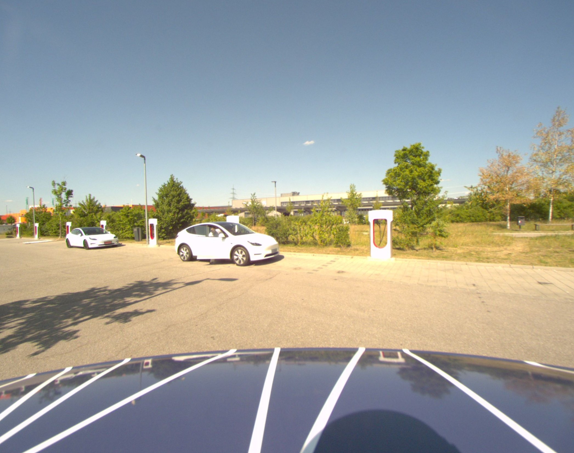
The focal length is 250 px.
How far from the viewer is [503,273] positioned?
733 centimetres

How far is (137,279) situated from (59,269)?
15.6 feet

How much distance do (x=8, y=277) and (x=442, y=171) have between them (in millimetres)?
19244

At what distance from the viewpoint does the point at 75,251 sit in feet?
53.2

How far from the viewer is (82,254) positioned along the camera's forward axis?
45.9 feet

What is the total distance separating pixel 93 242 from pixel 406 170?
19419 millimetres

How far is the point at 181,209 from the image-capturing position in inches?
903

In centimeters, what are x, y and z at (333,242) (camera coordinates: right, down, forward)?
(257, 89, 1416)

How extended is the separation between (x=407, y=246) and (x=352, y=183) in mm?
23549

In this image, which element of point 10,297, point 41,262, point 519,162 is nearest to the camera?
point 10,297

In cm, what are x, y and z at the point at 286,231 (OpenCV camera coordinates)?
(-5, 29, 1359)

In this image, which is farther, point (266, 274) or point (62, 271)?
point (62, 271)

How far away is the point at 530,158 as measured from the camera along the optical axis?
69.8ft

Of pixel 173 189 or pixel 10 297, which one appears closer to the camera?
pixel 10 297

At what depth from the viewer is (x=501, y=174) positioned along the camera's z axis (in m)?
20.3

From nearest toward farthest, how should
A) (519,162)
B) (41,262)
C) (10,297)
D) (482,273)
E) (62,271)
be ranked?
(10,297) < (482,273) < (62,271) < (41,262) < (519,162)

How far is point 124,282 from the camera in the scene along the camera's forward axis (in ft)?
23.6

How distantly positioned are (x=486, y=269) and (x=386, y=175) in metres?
8.42

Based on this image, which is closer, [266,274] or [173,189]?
[266,274]

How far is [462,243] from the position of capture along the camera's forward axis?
11.5m

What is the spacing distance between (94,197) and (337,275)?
40586 mm

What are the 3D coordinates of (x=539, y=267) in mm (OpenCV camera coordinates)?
(7492, 1229, 7746)

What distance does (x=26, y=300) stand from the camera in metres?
5.58
